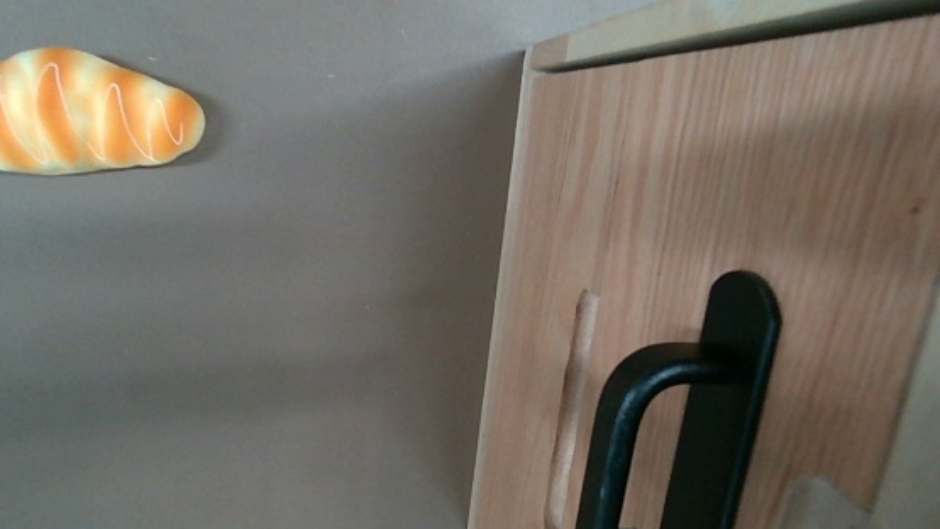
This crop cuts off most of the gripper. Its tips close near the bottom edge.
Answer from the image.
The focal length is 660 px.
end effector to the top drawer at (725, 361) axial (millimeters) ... 10
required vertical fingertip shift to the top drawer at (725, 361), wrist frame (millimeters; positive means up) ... +36
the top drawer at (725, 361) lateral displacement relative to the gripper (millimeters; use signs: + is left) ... -80
